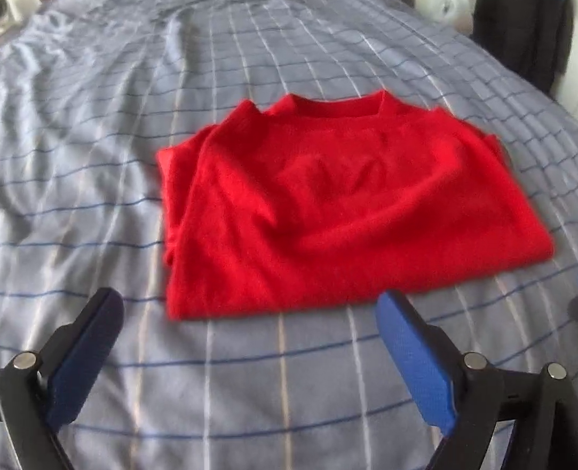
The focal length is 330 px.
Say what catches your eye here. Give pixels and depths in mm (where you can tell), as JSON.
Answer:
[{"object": "dark jacket", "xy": [534, 17]}, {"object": "blue checked bed", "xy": [91, 145], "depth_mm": 315}]

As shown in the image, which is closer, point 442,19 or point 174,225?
point 174,225

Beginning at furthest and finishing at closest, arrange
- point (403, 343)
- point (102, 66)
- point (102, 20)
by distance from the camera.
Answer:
point (102, 20), point (102, 66), point (403, 343)

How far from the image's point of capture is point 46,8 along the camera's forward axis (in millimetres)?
842

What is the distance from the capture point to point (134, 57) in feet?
1.54

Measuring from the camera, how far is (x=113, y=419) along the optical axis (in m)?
0.17

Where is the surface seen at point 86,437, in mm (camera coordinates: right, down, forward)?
(-124, 138, 154)

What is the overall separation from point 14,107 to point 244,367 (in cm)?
54.3

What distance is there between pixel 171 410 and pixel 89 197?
0.698 feet

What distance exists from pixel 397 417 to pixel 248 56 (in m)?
0.51

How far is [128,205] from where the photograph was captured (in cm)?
27.1

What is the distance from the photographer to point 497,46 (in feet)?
4.28

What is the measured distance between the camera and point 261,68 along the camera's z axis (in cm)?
44.0

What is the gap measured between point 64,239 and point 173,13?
0.70 meters

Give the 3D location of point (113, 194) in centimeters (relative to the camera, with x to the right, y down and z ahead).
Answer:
(-16.5, -3.6, 27.7)

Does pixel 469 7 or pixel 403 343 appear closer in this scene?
pixel 403 343

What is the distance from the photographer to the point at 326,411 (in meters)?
0.18

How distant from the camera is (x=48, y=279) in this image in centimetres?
21.5
